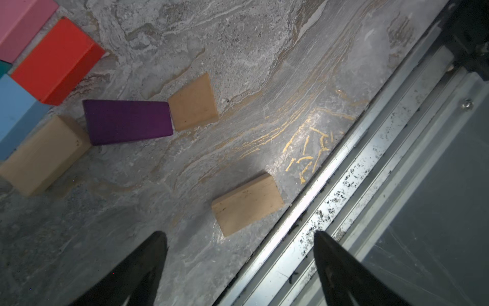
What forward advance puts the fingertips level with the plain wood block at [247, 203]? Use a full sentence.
Only counting the approach direction, the plain wood block at [247, 203] is forward of the fingertip plane by 5.1 centimeters.
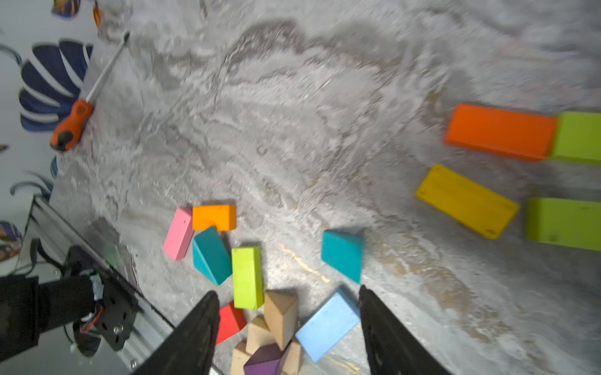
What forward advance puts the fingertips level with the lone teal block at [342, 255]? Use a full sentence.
Only counting the approach direction, the lone teal block at [342, 255] is forward of the fingertip plane by 7.9 centimeters.
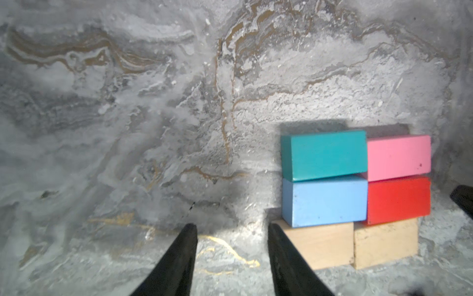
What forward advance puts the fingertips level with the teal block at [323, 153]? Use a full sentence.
Only counting the approach direction, the teal block at [323, 153] is forward of the fingertip plane by 3.5 centimeters.
